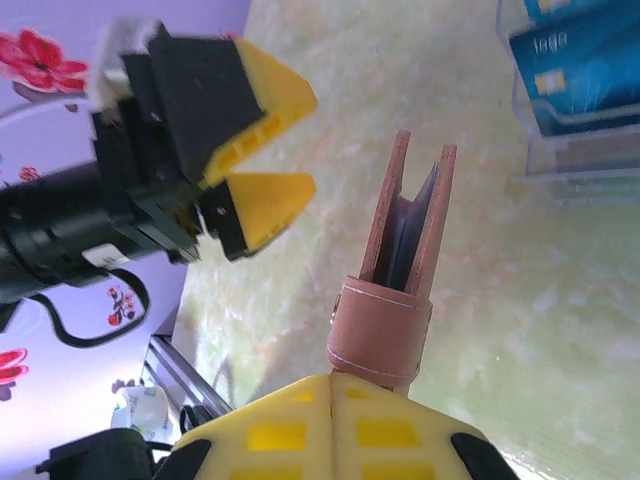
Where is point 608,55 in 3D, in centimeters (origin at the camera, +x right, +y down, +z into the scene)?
(10.8, -7.0, 14.5)

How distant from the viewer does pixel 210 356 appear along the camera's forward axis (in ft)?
1.52

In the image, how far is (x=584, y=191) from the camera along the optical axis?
192mm

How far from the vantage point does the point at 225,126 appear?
14.4 cm

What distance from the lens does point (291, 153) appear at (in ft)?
1.34

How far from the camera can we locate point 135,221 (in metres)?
0.16

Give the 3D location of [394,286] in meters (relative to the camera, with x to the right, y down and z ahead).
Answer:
(0.019, 0.012, 0.101)

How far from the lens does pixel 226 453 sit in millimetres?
60

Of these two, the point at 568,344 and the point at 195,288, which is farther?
the point at 195,288

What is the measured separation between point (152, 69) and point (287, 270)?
0.24m

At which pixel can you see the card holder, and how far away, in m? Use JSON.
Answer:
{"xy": [406, 240], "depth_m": 0.102}

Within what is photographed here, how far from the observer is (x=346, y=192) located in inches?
12.97

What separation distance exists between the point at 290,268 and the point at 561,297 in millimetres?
234

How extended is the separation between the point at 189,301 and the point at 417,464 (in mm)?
525

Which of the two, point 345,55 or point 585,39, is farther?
point 345,55

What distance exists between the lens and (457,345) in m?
0.23

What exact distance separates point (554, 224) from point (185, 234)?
186 mm

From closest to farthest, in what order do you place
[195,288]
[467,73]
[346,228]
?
1. [467,73]
2. [346,228]
3. [195,288]
